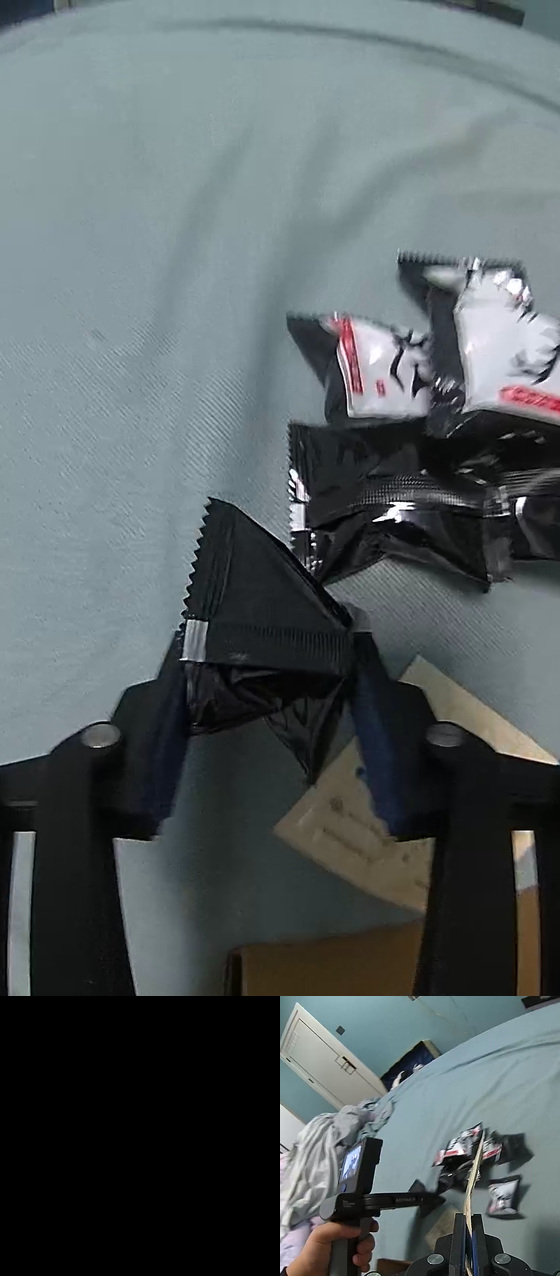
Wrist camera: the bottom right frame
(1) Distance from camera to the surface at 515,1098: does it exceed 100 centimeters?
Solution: no
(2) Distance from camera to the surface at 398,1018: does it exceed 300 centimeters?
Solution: no
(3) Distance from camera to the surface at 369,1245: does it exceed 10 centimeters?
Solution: yes
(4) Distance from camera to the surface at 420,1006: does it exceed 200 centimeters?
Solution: no
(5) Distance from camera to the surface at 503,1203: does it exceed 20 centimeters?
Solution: yes
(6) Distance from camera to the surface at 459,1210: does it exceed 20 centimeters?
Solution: yes
